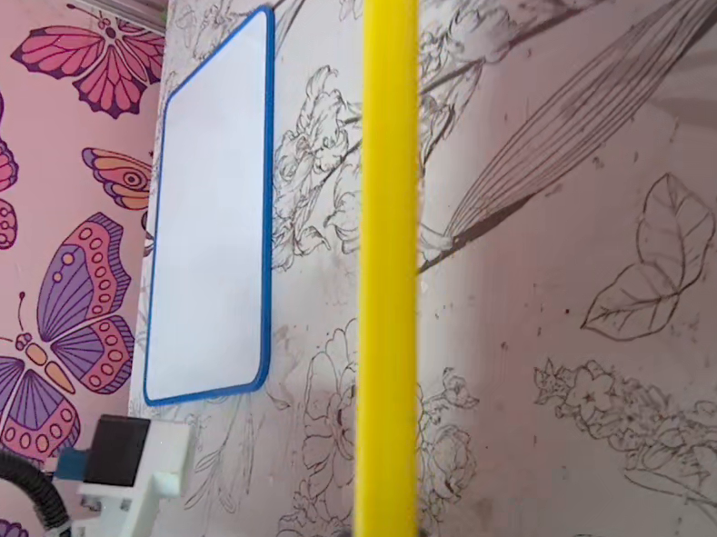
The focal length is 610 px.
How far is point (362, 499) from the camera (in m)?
0.063
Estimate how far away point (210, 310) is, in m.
0.510
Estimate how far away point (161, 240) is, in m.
0.614
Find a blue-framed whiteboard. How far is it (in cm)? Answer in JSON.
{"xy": [206, 340], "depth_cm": 50.5}
